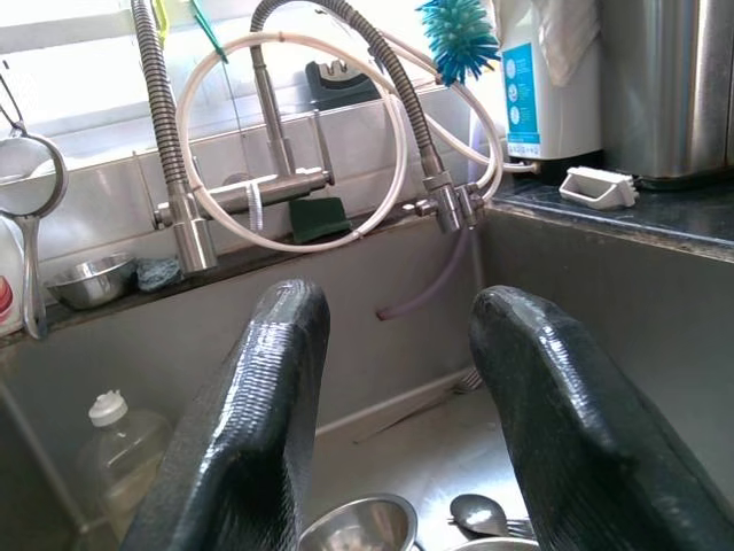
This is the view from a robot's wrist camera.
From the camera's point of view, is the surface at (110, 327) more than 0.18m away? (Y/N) Y
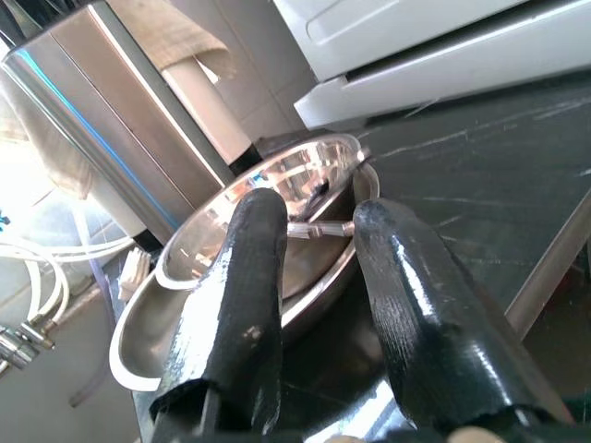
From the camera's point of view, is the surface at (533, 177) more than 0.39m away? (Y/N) N
